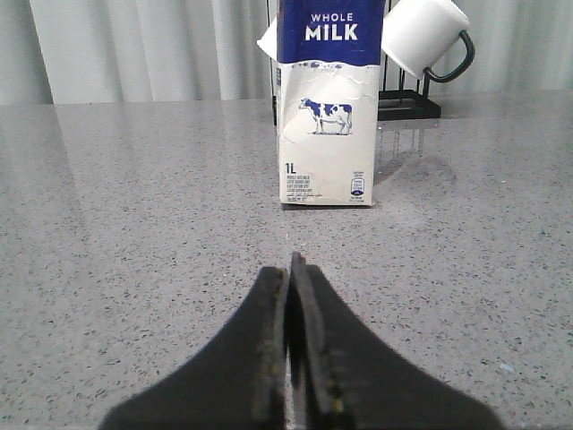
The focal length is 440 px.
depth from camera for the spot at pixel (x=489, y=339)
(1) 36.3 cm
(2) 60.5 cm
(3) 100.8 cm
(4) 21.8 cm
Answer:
4
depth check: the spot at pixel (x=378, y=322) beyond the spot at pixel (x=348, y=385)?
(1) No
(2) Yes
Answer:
2
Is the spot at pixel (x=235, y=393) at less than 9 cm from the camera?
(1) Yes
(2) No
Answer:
1
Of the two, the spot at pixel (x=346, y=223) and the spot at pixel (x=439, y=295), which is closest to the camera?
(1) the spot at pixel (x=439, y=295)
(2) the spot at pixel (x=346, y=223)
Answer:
1
